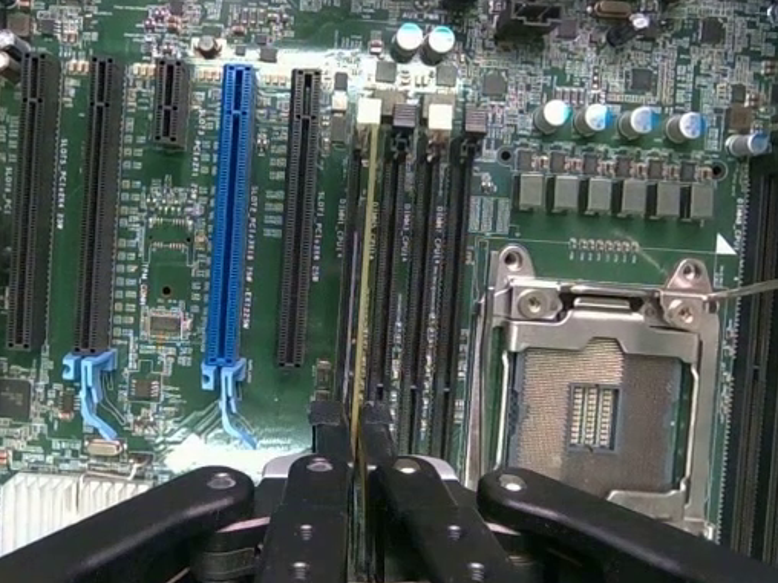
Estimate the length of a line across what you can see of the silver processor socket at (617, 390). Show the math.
True size ~ 7.4 cm
Endpoints: (482, 380), (716, 398)
Apparent size = sqrt((716 - 482)**2 + (398 - 380)**2) = 235 px
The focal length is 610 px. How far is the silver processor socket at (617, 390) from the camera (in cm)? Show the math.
Distance = focal length * true size / apparent size = 610 * 7.4 / 235 = 19.2 cm
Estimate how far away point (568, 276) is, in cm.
18.9
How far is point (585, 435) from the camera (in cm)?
18.8
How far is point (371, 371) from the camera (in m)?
0.19
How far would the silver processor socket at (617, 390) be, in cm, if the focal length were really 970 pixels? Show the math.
Distance = focal length * true size / apparent size = 970 * 7.4 / 235 = 30.5 cm
